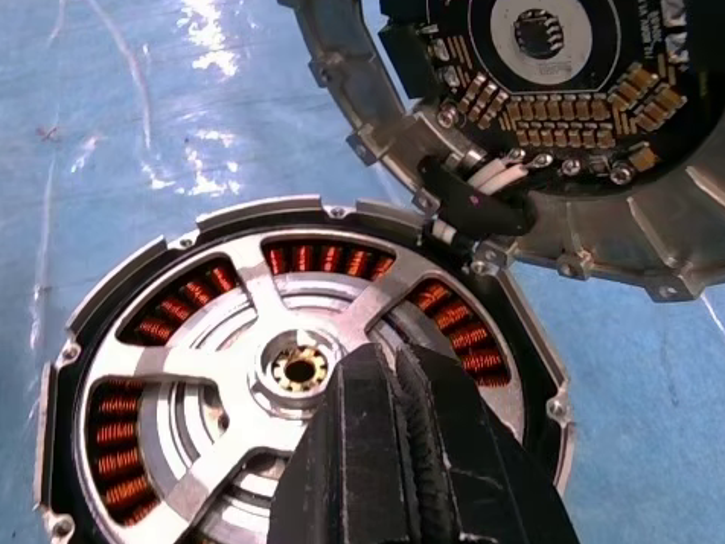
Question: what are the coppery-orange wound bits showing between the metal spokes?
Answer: motor coil windings

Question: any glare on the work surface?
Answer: yes, bright patches at the upper left

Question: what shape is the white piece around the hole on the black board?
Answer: a flat ring

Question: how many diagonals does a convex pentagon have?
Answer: A convex pentagon has five diagonals.

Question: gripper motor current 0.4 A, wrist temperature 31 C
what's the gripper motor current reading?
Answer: 0.4 A

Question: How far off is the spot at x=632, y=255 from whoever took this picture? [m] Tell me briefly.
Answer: It's roughly 0.102 metres from the lens.

